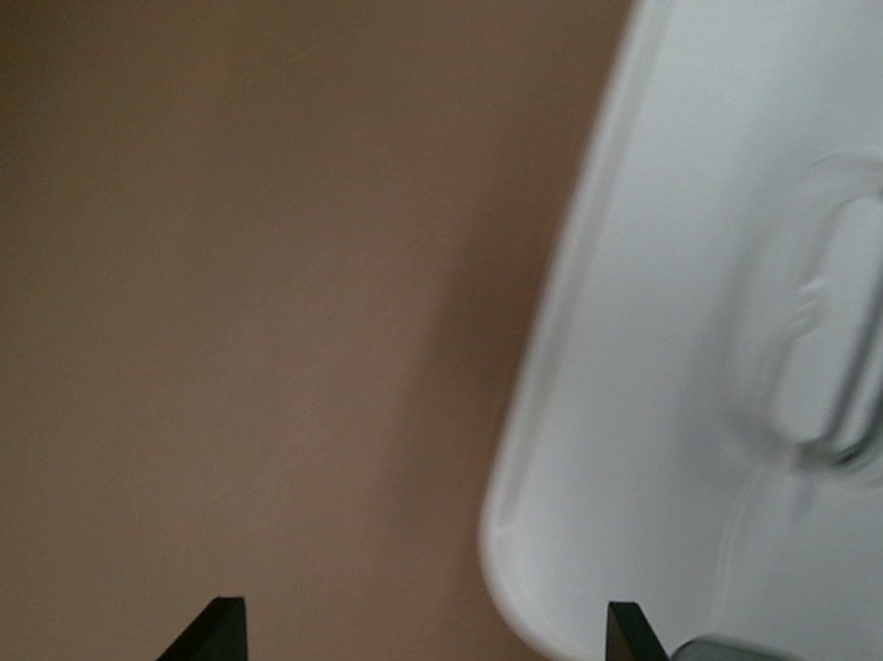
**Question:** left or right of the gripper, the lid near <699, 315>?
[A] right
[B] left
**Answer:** [A] right

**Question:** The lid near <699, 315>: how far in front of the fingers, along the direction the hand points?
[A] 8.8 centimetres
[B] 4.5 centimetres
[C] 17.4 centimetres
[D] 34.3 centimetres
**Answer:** [A] 8.8 centimetres

